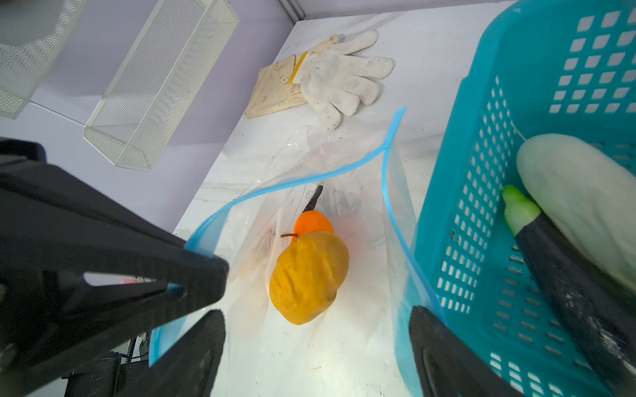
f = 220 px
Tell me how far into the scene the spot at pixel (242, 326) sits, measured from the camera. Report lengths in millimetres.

About 339 mm

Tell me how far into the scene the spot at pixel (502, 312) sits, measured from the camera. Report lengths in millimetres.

About 187 mm

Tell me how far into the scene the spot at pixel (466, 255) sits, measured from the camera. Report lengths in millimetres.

About 170 mm

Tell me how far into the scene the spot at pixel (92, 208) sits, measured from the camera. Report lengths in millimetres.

About 81 mm

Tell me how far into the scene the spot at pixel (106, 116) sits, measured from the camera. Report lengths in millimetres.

About 433 mm

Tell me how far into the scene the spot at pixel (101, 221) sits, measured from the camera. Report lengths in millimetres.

About 79 mm

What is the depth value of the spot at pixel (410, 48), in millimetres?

About 335 mm

